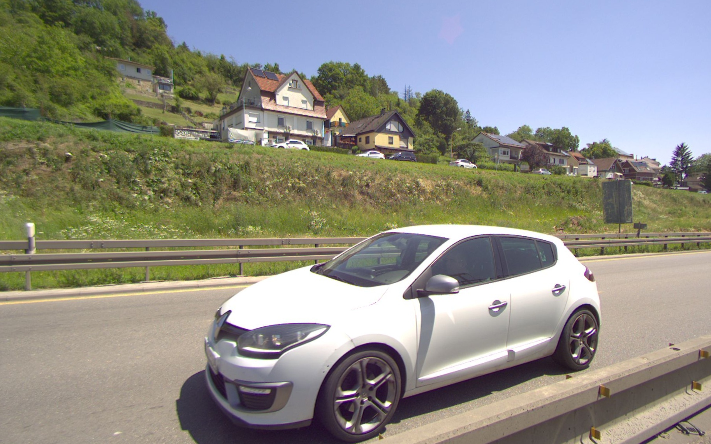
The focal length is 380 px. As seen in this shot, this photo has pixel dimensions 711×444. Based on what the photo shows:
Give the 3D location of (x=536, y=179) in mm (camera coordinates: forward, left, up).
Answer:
(51876, -24686, 5504)

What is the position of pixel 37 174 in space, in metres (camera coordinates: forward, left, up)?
(17.73, 14.48, 2.11)

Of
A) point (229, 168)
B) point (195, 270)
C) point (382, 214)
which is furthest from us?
point (382, 214)

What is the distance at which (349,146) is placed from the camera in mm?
65744

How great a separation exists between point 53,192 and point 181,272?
12.5m

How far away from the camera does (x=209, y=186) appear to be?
21.9 m

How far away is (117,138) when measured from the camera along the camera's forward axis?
21933mm

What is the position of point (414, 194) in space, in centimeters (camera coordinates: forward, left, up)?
(3425, -534, 238)

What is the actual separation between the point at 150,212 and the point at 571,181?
170 feet

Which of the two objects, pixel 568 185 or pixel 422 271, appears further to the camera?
pixel 568 185

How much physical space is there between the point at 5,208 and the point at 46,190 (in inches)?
135

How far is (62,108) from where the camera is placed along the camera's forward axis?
3777cm

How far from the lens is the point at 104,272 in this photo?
27.0 feet

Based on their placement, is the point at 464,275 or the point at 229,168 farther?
the point at 229,168

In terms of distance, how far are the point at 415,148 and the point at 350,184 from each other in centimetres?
4816

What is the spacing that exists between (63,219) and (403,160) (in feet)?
110

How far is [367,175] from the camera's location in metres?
31.8

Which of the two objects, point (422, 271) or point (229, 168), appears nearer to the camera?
point (422, 271)

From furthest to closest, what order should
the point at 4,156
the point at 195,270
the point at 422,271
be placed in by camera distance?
the point at 4,156 → the point at 195,270 → the point at 422,271

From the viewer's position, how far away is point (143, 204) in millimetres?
18396

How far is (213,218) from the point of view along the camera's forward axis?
1819 centimetres

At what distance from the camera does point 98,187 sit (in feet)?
60.7

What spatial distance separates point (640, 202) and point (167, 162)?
203 feet
